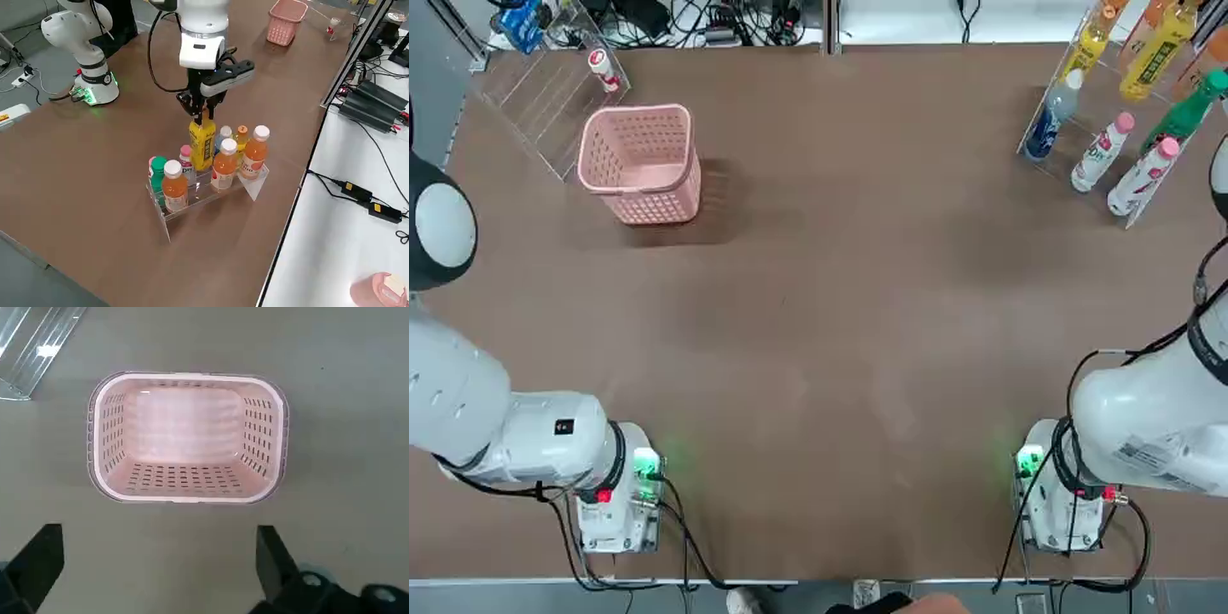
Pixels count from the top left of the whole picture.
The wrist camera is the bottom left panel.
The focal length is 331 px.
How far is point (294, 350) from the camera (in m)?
0.658
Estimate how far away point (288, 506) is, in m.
0.696
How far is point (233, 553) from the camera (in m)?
0.704
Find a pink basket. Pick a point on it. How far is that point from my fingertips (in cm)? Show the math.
Where the fingertips would meet: at (161, 530), depth ≈ 15.6 cm
Pink basket: at (186, 375), depth ≈ 49.1 cm
Forward = object depth − fingertip depth = 49.1 − 15.6 = 33.5 cm
Right of the fingertips ≈ 1.9 cm
Down from the fingertips ≈ -12.1 cm
Straight-line distance = √(forward² + right² + down²) = √(33.5² + 1.9² + (-12.1)²) = 35.7 cm
